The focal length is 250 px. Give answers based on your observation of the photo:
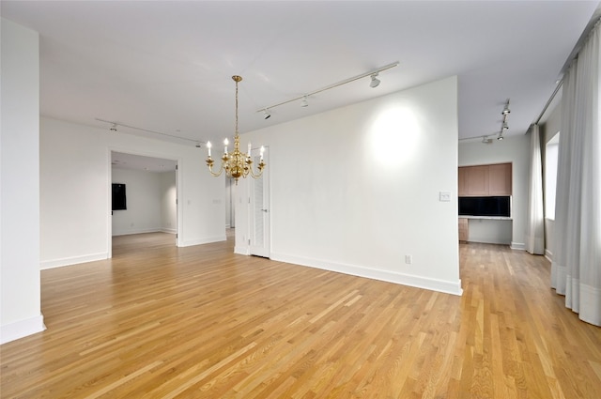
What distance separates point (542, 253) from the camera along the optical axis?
5551 millimetres

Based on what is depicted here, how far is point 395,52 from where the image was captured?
274 cm

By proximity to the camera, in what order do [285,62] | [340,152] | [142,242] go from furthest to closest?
[142,242]
[340,152]
[285,62]

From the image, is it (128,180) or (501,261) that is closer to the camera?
(501,261)

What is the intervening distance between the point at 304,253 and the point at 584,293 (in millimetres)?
3672

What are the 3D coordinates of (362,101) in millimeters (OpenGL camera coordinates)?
(1033, 1615, -4113)

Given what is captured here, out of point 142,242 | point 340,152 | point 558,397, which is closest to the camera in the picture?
point 558,397

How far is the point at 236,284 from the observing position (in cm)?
372

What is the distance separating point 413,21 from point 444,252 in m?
2.76

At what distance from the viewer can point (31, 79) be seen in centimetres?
240

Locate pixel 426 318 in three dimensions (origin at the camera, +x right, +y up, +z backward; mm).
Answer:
(1336, -1262, -2631)

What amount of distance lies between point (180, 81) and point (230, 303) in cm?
301

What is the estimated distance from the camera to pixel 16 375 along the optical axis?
70.6 inches

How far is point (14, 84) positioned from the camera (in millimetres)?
2301

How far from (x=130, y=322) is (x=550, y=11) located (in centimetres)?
491

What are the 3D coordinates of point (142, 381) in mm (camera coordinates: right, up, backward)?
(-1086, -1250, -1706)

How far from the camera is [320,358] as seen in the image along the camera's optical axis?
197 centimetres

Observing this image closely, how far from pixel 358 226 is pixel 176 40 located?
11.4 feet

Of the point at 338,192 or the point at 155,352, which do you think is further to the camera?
the point at 338,192

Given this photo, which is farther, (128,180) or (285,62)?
(128,180)

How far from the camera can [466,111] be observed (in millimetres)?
4582

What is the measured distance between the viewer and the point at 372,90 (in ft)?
12.1

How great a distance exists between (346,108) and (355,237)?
7.31ft
